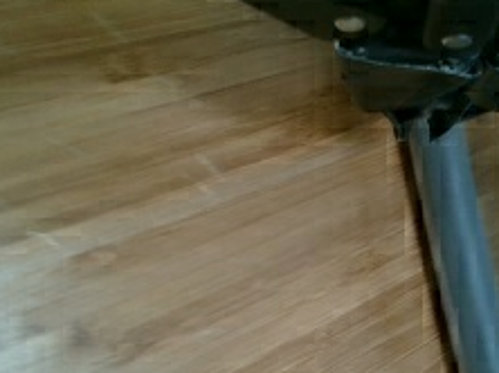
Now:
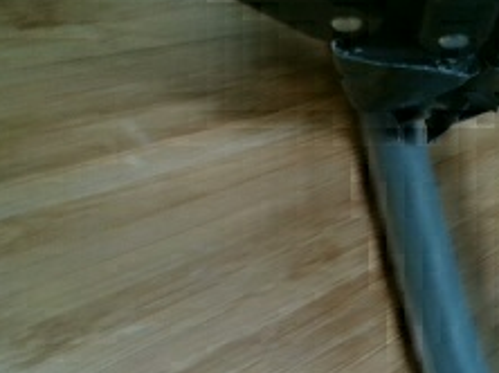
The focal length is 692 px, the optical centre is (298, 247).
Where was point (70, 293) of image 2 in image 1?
[154, 304]
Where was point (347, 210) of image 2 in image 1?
[395, 221]
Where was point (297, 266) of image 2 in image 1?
[347, 274]
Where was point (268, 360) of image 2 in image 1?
[319, 357]
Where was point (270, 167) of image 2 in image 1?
[325, 187]
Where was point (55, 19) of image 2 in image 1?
[141, 70]
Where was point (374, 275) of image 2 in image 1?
[417, 280]
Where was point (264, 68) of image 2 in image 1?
[322, 96]
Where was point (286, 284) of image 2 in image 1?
[336, 290]
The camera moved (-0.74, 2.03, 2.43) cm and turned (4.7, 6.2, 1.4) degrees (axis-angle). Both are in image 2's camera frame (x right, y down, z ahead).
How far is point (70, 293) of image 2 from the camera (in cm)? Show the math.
In image 1: (154, 304)
Lens distortion: small
Corrected for the turn = (154, 304) rotated by (-4.7, -6.2, -1.4) degrees = (74, 369)
Parallax in y = 369 - 293 = 76 px
Pixels from centre = 369 - 247 = 122 px
Depth = (focal length * move down - pixels from centre * move ahead) / parallax = (692 * 2.03 - 122 * 2.43) / 76 = (1404.76 - 296.46) / 76 = 1108.3 / 76 = 14.6 cm
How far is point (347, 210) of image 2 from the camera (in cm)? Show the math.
In image 1: (395, 221)
Lens distortion: small
Corrected for the turn = (395, 221) rotated by (-4.7, -6.2, -1.4) degrees = (320, 276)
Parallax in y = 276 - 210 = 66 px
Pixels from centre = 276 - 247 = 29 px
Depth = (focal length * move down - pixels from centre * move ahead) / parallax = (692 * 2.03 - 29 * 2.43) / 66 = (1404.76 - 70.47) / 66 = 1334.29 / 66 = 20.2 cm
